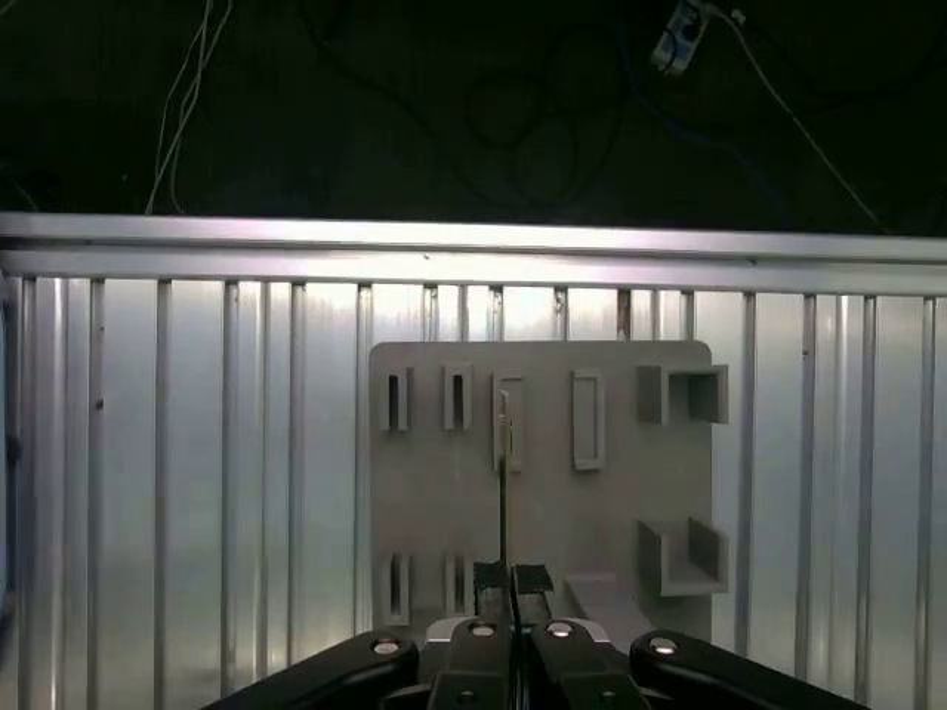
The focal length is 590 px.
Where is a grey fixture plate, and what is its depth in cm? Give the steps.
Location: (613, 417)
Edge pixels: (372, 489), (710, 489)
Size in the image = 710 - 372 = 338 px
True size ≈ 20.6 cm
Depth = focal length * true size / size in the image = 590 * 20.6 / 338 = 36.0 cm
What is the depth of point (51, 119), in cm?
117.3
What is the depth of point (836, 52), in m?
1.23
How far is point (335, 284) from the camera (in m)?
0.35
